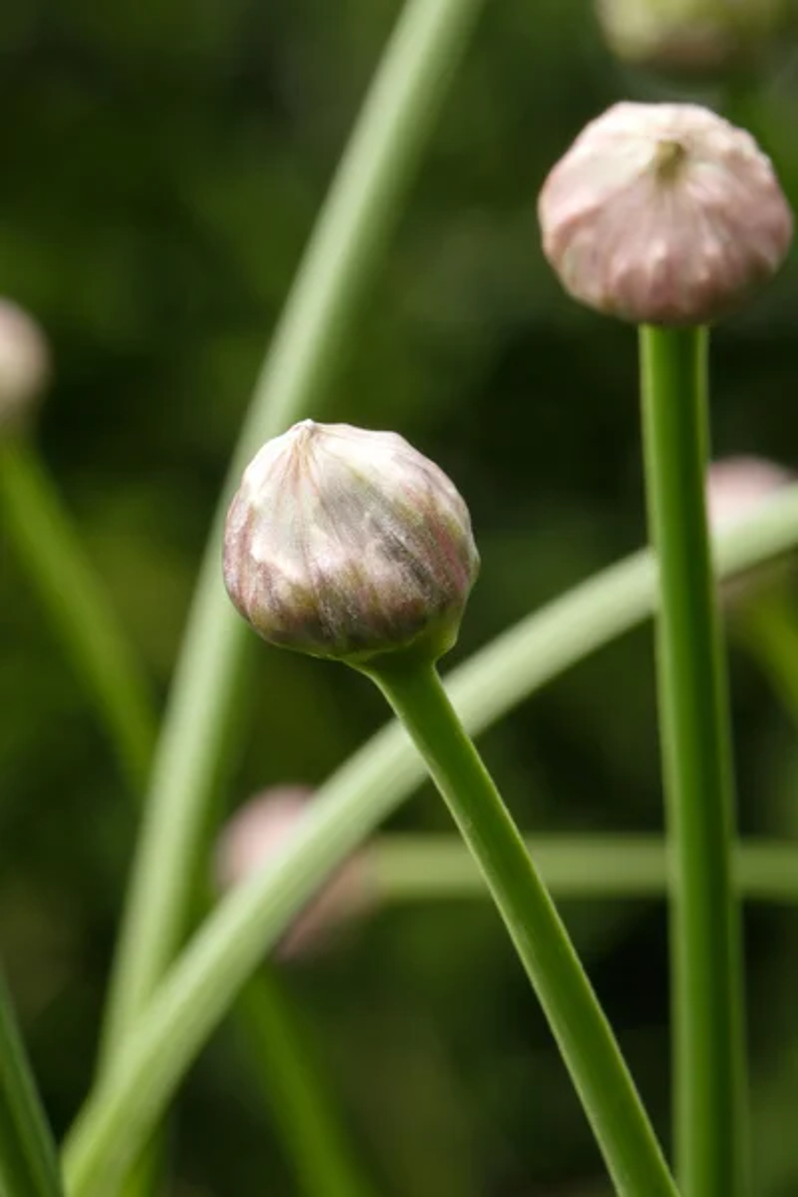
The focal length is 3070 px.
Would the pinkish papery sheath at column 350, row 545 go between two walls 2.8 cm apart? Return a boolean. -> true
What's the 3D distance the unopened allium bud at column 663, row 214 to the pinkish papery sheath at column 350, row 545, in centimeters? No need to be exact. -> 3 cm
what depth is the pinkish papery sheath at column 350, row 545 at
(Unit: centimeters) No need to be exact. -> 16 cm
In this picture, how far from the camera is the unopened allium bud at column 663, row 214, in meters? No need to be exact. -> 0.18 m
